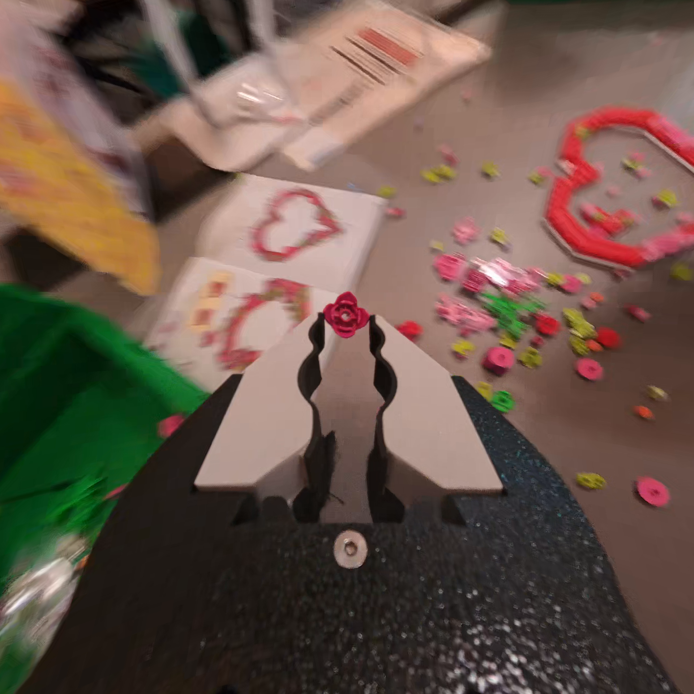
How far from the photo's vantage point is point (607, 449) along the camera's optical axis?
0.207 meters

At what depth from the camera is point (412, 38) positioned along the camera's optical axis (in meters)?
0.396

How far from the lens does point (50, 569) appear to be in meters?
0.214

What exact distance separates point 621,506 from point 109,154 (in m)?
0.544

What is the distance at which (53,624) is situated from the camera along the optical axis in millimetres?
202

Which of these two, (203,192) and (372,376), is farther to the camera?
(203,192)

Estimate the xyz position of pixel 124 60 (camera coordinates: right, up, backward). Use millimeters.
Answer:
(-1338, 1718, -1749)

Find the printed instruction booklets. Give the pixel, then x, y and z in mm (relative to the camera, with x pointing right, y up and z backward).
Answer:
(300, 225), at (-49, 128, -306)

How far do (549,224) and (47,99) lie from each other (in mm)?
451

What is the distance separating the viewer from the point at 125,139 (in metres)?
0.361

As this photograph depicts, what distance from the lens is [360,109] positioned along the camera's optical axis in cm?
36.2

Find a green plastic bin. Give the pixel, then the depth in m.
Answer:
[67,394], 0.259 m

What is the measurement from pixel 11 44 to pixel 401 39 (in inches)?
16.55

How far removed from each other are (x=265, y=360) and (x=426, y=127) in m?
0.373

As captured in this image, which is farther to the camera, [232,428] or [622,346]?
[622,346]

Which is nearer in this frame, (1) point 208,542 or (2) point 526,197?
(1) point 208,542

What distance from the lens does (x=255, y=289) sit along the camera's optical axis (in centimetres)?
28.5

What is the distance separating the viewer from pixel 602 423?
21.3 cm

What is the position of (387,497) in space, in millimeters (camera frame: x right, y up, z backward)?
(29, -110, -213)
